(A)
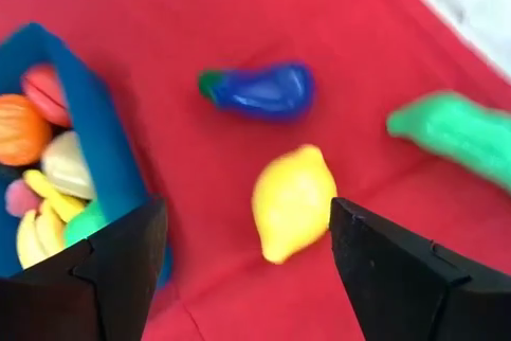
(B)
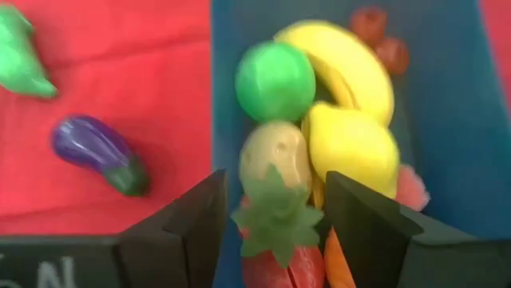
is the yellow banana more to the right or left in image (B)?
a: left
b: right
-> b
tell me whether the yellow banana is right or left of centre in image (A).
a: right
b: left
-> b
